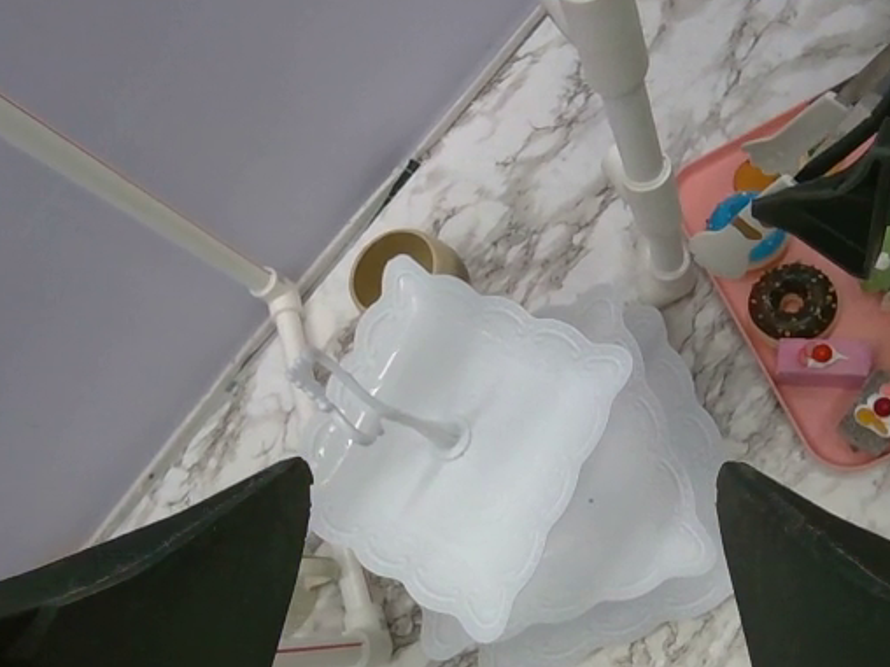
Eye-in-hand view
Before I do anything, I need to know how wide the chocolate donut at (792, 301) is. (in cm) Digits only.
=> 6.5
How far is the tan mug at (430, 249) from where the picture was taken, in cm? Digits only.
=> 59.7
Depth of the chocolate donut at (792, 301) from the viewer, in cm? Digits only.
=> 54.7
